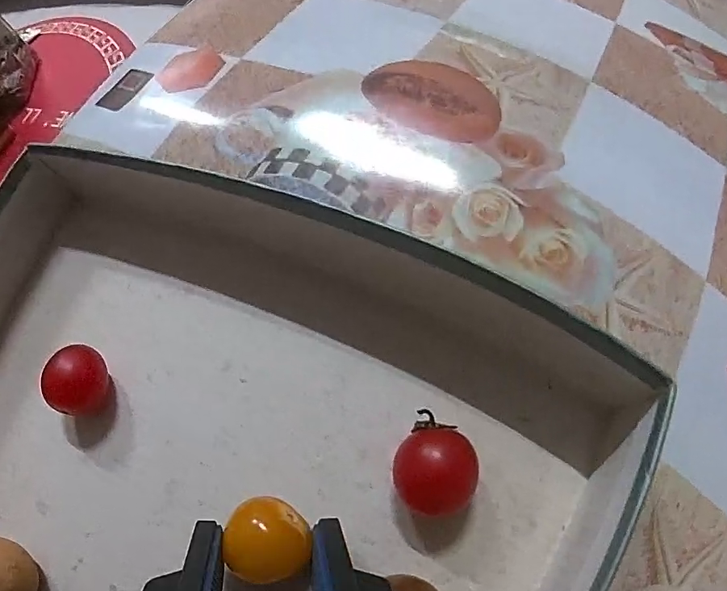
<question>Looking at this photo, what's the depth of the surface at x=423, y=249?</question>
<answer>0.117 metres</answer>
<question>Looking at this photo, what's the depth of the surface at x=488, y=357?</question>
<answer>0.133 metres</answer>
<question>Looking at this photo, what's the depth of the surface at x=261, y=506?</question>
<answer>0.108 metres</answer>
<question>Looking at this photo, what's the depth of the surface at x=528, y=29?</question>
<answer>0.193 metres</answer>
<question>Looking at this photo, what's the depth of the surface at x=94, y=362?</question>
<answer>0.128 metres</answer>
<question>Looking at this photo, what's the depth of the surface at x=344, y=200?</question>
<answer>0.161 metres</answer>
